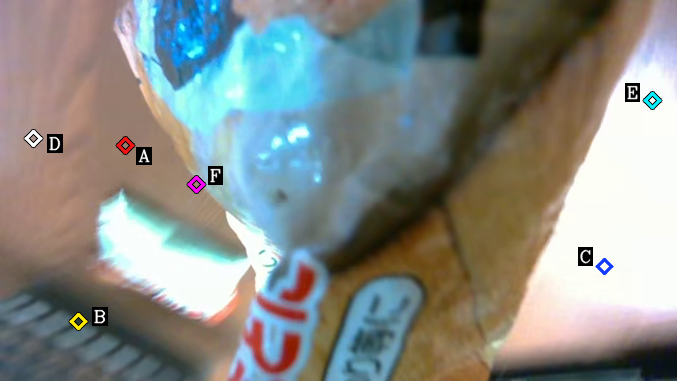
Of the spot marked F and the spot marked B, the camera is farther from the spot marked B.
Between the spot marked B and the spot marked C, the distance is 64.5cm.
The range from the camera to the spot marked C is 20.3cm.
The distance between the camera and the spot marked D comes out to 29.7cm.
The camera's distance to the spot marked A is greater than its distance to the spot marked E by 12.9cm.
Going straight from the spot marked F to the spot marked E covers 27.6cm.
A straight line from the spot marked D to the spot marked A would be 10.6cm long.
